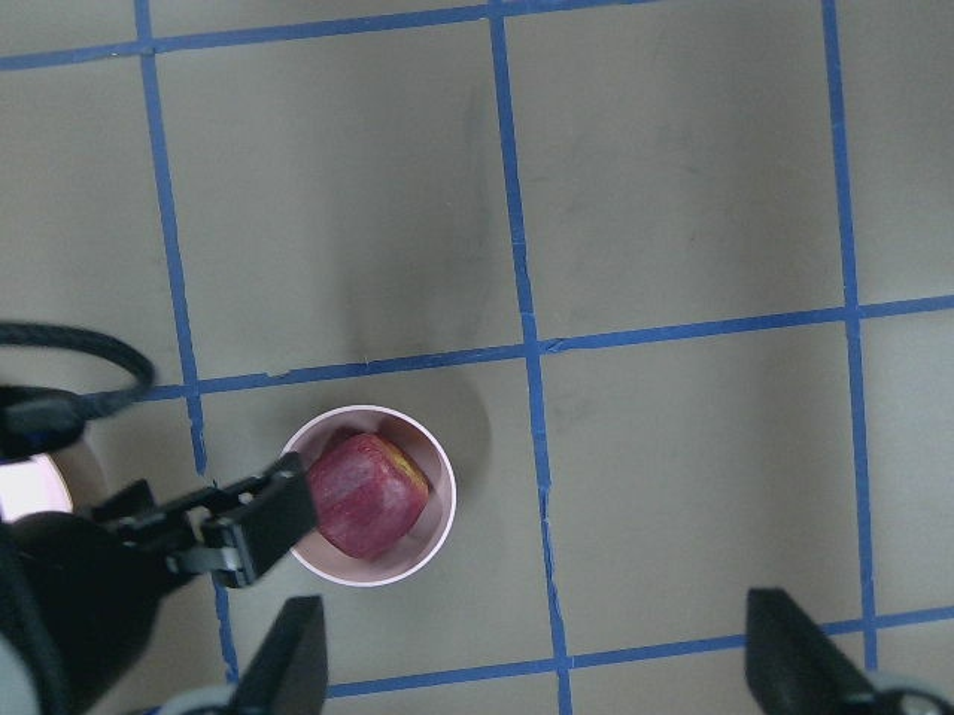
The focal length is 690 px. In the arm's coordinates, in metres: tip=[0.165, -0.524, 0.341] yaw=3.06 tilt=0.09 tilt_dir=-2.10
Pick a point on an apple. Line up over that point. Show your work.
Apple: pixel (368, 487)
Going straight down, the gripper lands at: (482, 430)
Gap right in the image ≈ -0.078 m
Gap up in the image ≈ -0.031 m
Image right, in the arm's axes = (cos(yaw), sin(yaw)) = (cos(3.06), sin(3.06)) = (-0.997, 0.082)
Image up, in the arm's axes = (-sin(yaw), cos(yaw)) = (-0.082, -0.997)
Move = gap right × image right + gap up × image up = -0.078 × (-0.997, 0.082) + (-0.031) × (-0.082, -0.997) = (0.080, 0.025) m
Goal = tip + move = (0.165, -0.524) + (0.080, 0.025) = (0.245, -0.499) m
Distance to move = √(0.080² + 0.025²) = 0.084 m
Already lined up (within 0.02 m)? 0.084 ≥ 0.02, so no
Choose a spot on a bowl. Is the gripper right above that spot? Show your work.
Bowl: pixel (336, 425)
Going straight down, the gripper lands at: (482, 430)
Gap right in the image ≈ -0.102 m
Gap up in the image ≈ 0.009 m
Image right, in the arm's axes = (cos(yaw), sin(yaw)) = (cos(3.06), sin(3.06)) = (-0.997, 0.082)
Image up, in the arm's axes = (-sin(yaw), cos(yaw)) = (-0.082, -0.997)
Move = gap right × image right + gap up × image up = -0.102 × (-0.997, 0.082) + 0.009 × (-0.082, -0.997) = (0.101, -0.017) m
Goal = tip + move = (0.165, -0.524) + (0.101, -0.017) = (0.266, -0.541) m
Distance to move = √(0.101² + (-0.017)²) = 0.102 m
Lined up (within 0.02 m)? 0.102 ≥ 0.02, so no
